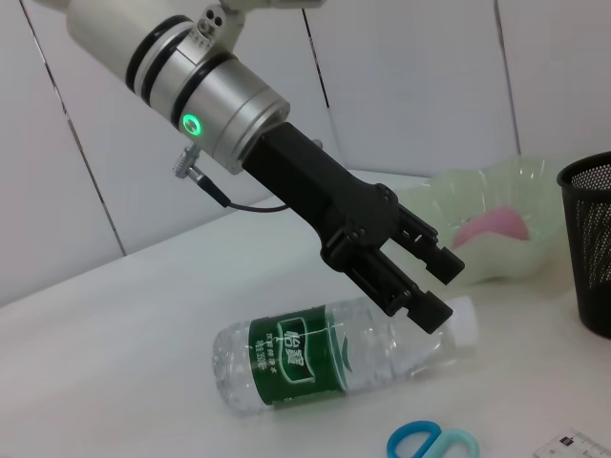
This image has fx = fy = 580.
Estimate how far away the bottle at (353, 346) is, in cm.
38.4
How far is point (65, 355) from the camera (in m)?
0.586
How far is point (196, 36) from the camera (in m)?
0.328
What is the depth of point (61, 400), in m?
0.499
